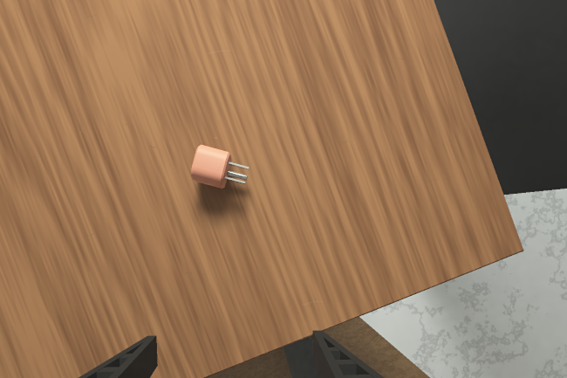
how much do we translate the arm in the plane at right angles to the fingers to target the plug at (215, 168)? left 2.5 cm / up 9.8 cm
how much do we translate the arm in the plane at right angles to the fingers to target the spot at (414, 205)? right 15.9 cm / up 6.9 cm
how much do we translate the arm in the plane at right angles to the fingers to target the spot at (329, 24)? right 7.7 cm / up 24.1 cm
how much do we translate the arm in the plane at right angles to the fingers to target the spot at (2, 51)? left 21.9 cm / up 20.7 cm
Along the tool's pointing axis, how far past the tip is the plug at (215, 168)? 9.7 cm
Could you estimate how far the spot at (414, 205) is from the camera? 26.6 cm
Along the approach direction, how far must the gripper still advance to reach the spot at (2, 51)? 12.6 cm
